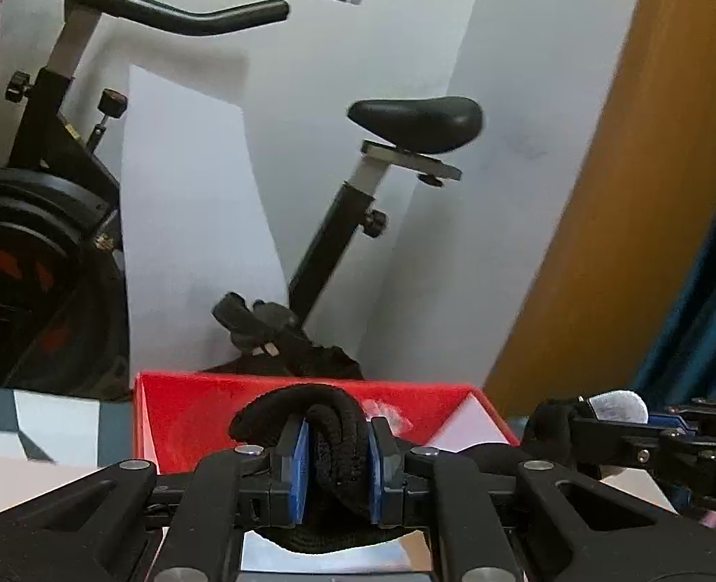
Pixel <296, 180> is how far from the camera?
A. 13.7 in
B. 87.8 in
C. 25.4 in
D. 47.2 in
D

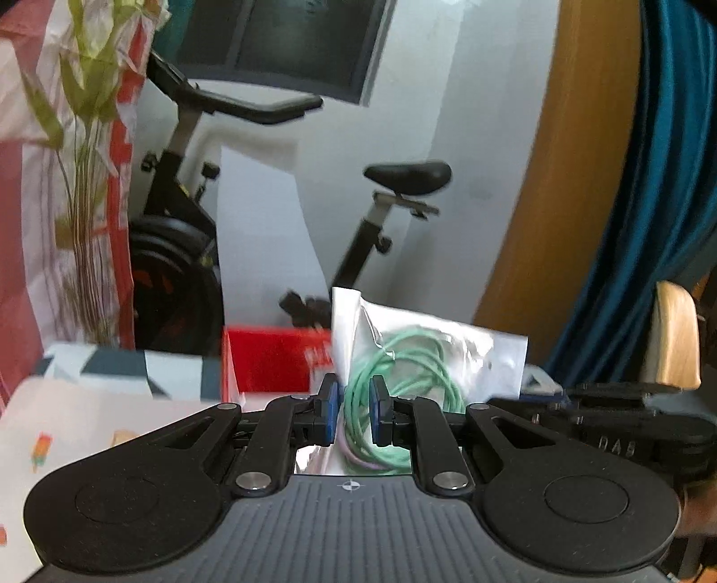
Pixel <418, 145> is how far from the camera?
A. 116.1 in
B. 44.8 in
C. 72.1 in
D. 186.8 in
B

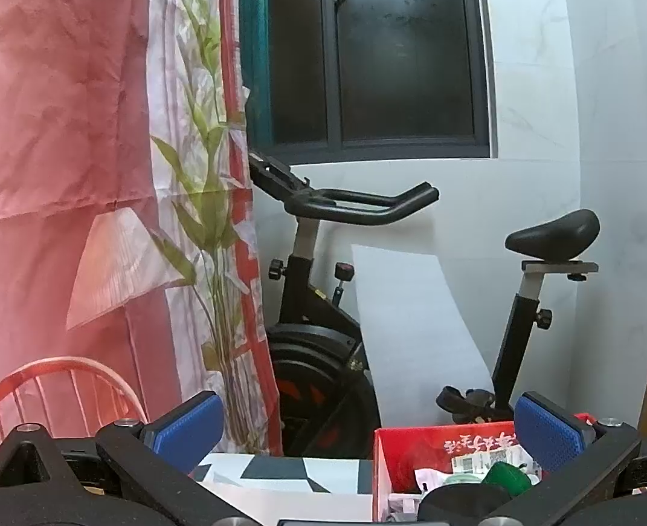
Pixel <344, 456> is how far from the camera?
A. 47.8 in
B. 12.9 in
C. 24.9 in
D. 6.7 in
A

